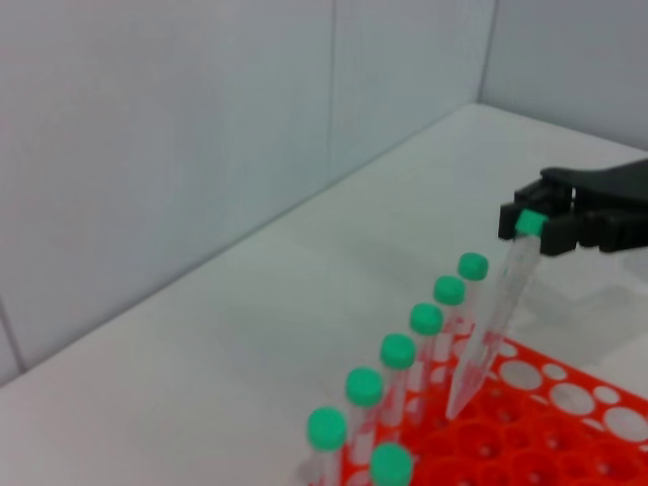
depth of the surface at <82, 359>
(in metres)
About 0.500 metres.
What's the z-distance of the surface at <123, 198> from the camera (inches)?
About 19.6 inches.
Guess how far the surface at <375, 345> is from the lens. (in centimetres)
About 52.5 centimetres.
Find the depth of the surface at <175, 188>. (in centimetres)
About 53.7 centimetres.
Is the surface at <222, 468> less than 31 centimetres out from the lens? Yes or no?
No.
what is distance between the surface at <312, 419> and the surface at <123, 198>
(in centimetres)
About 27.0 centimetres.
